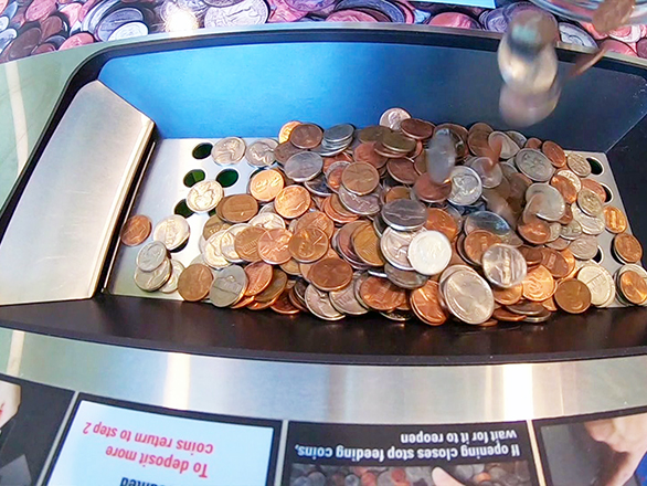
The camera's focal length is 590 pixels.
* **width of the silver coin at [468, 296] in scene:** 2.4 centimetres.
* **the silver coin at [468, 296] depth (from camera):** 24.4 centimetres.
